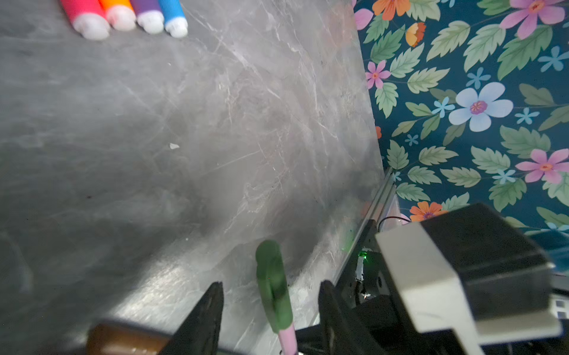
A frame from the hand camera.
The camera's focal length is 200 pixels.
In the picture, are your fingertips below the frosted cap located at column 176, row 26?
Yes
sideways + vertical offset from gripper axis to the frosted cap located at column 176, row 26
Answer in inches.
Left 2.4 inches and up 4.5 inches
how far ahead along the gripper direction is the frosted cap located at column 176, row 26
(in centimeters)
10.1 centimeters
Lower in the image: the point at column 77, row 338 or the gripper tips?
The point at column 77, row 338
